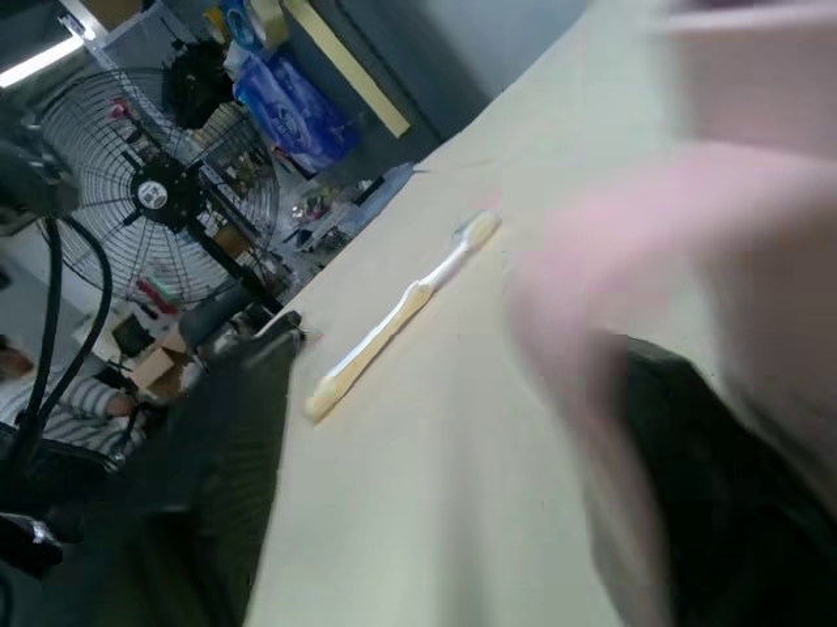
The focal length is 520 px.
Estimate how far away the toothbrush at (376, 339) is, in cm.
34.7
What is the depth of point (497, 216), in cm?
36.7
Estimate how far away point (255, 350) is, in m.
0.088
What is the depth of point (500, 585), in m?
0.150
